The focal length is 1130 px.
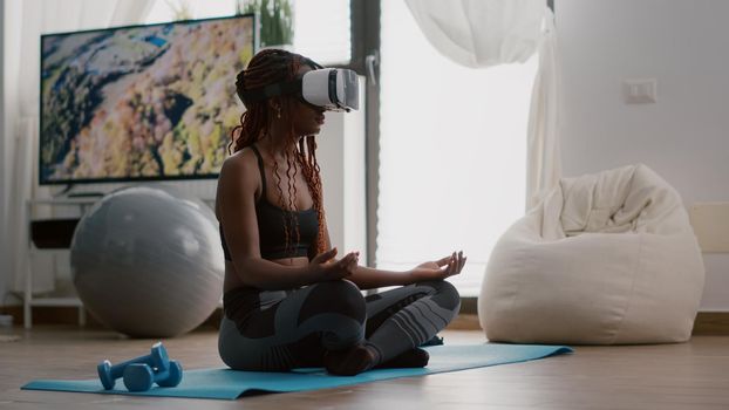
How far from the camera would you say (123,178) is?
5.95 m

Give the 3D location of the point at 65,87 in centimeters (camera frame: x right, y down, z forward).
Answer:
(-162, -64, 610)

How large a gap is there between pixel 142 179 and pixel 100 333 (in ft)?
2.86

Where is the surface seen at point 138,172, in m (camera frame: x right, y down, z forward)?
(-1.18, -0.17, 5.92)

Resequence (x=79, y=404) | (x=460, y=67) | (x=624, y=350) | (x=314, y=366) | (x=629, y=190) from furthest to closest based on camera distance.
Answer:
(x=460, y=67)
(x=629, y=190)
(x=624, y=350)
(x=314, y=366)
(x=79, y=404)

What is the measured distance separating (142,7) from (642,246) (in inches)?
129

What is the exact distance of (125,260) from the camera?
15.6 ft

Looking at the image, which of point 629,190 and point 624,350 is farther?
point 629,190

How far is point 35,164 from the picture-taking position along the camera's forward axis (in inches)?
254

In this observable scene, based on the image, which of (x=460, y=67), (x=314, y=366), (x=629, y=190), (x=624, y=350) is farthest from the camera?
(x=460, y=67)

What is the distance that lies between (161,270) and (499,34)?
1.94m

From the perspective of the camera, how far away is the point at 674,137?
4.96 m

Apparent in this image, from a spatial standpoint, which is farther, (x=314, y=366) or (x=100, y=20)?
(x=100, y=20)

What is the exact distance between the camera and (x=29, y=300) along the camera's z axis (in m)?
6.02

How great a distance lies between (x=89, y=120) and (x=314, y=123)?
3477 mm

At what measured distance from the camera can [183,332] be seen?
16.2 feet

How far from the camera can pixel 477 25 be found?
17.7 ft

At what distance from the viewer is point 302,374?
2.78 metres

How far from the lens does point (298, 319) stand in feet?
8.71

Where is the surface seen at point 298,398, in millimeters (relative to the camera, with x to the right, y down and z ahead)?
(-133, 391, 2279)

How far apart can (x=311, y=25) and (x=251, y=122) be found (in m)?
3.17

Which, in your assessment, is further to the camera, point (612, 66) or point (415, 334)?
point (612, 66)

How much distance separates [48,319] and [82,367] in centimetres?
318
